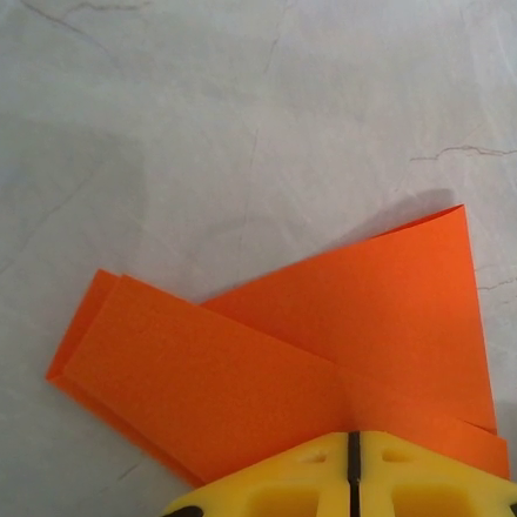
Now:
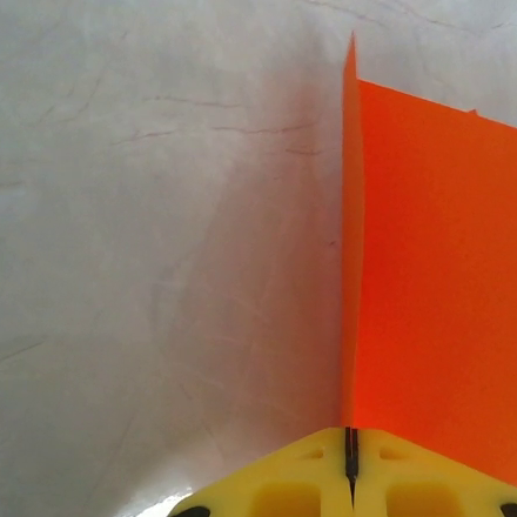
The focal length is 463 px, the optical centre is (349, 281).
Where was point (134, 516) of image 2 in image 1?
out of view
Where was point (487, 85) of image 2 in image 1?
out of view
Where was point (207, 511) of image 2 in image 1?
on the gripper
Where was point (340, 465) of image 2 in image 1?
on the gripper
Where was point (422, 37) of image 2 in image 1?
out of view
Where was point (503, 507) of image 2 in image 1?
on the gripper
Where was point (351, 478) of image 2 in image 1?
on the gripper
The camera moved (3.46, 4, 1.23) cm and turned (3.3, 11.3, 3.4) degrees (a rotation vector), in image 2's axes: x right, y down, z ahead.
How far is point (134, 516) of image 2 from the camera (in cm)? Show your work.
Same point in image 1: out of view, so can't triangulate
Depth by eye ≈ 9.1 cm
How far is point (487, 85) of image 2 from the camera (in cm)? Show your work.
Same point in image 1: out of view, so can't triangulate
Depth by eye ≈ 17.3 cm
